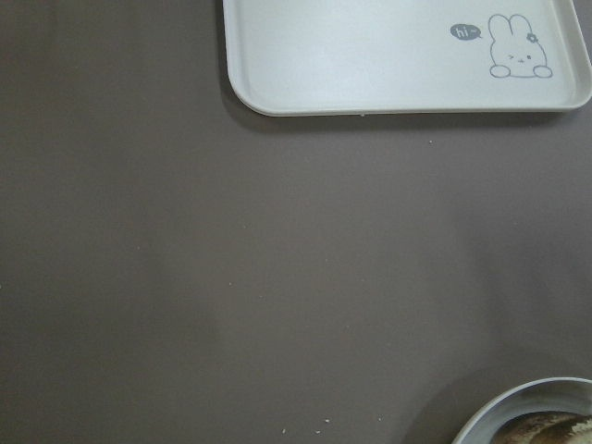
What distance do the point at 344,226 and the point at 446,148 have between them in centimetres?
10.7

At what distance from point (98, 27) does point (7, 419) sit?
26.6cm

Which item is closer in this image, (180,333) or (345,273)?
(180,333)

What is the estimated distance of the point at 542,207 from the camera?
33.9 centimetres

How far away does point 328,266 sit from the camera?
11.79 inches

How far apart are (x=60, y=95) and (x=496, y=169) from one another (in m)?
0.327

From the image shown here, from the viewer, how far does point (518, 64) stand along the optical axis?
1.202 ft

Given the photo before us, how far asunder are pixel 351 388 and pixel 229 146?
0.186 metres

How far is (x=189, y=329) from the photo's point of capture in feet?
0.901

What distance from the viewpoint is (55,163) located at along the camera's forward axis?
0.285 m

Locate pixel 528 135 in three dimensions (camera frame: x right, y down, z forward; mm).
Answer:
(191, -73, 353)

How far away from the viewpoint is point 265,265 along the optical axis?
11.51 inches

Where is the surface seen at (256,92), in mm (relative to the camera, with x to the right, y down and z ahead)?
(-30, -99, 320)

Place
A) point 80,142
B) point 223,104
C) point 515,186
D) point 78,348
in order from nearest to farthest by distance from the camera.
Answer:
1. point 78,348
2. point 80,142
3. point 223,104
4. point 515,186

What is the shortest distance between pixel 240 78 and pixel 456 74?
176mm

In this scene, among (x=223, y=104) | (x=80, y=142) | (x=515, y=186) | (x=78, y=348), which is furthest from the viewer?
(x=515, y=186)

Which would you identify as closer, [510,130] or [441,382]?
[441,382]

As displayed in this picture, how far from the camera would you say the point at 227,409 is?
267 millimetres

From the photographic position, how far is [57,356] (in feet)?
0.848

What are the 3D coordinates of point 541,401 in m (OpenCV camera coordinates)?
(0.165, 0.120, 0.289)

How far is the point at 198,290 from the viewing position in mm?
281

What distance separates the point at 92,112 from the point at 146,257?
11.0 centimetres

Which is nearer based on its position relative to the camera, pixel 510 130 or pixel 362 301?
pixel 362 301
